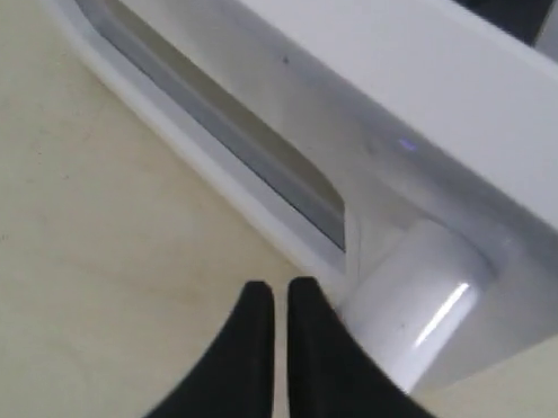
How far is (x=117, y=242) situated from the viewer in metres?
0.39

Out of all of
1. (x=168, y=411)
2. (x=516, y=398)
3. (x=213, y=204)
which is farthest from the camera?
(x=213, y=204)

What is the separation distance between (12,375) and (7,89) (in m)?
0.23

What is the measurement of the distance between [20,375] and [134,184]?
0.14 meters

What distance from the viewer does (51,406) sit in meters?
0.35

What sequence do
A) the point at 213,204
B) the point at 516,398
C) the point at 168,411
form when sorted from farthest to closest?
the point at 213,204 > the point at 516,398 > the point at 168,411

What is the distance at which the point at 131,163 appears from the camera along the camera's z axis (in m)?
0.41

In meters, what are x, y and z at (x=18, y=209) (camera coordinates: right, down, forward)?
(-0.190, 0.000, 0.410)

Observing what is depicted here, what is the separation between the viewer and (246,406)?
0.240ft

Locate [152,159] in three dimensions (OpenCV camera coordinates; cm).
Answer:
(-9.3, -3.7, 41.0)

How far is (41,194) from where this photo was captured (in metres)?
0.41

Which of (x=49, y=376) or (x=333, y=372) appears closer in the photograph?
(x=333, y=372)

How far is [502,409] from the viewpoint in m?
0.32

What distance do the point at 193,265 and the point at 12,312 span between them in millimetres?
125

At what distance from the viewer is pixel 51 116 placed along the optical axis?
434 millimetres

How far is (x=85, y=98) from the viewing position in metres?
0.44

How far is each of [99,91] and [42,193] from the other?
0.09 metres

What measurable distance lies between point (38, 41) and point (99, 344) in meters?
0.27

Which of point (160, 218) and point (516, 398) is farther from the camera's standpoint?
point (160, 218)

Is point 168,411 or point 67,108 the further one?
point 67,108

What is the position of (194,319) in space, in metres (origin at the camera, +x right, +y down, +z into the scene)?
(-0.054, 0.070, 0.362)

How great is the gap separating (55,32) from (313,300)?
1.459 ft

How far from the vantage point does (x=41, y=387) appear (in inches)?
14.17
